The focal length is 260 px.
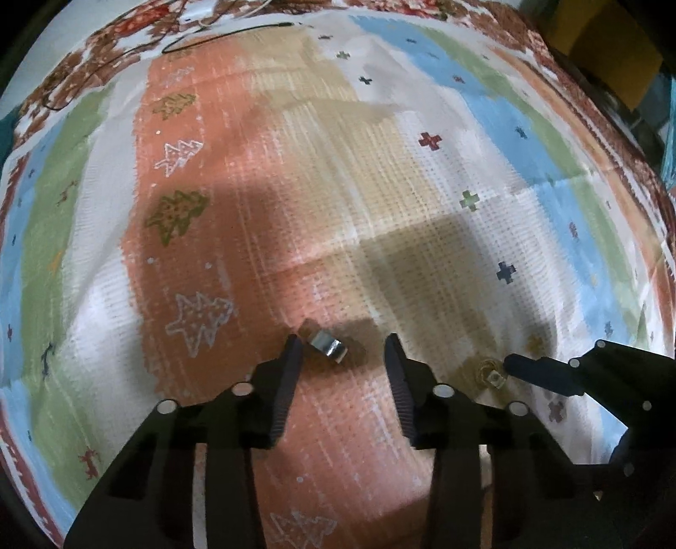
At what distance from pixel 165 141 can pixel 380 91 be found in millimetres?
199

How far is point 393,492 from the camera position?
10.8 centimetres

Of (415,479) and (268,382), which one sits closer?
(268,382)

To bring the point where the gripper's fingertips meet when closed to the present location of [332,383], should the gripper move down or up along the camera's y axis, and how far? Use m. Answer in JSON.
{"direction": "down", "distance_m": 0.018}

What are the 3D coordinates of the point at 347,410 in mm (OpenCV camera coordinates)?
(3, 67, 121)

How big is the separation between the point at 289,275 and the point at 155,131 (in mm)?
185

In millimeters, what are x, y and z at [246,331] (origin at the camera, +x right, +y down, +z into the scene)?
(-50, 27, 127)

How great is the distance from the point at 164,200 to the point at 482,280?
0.696 ft

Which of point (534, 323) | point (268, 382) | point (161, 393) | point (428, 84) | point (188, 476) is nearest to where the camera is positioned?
point (188, 476)

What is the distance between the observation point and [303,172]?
15.6 centimetres

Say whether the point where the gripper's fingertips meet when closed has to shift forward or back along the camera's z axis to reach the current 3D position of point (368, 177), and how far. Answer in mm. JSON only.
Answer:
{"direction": "forward", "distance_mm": 30}

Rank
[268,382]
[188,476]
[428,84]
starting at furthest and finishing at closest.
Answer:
[428,84] → [268,382] → [188,476]

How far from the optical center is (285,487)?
103 mm

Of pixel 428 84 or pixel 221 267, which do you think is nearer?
pixel 221 267

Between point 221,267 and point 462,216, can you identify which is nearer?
point 221,267

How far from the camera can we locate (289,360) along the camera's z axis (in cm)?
9.8

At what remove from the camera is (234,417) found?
0.07 m

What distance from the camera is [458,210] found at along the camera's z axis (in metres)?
0.16

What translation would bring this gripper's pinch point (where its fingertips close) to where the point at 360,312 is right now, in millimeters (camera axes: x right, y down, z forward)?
(10, -17, 7)

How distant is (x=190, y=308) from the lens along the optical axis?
12.5 cm

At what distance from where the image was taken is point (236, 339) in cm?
12.5

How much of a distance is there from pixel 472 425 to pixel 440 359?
0.08 meters

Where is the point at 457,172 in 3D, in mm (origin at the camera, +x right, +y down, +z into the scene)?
(88, -82, 172)

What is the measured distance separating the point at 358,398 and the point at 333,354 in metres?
0.03

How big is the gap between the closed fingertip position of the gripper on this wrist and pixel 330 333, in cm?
0.9

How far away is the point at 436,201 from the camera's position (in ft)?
0.54
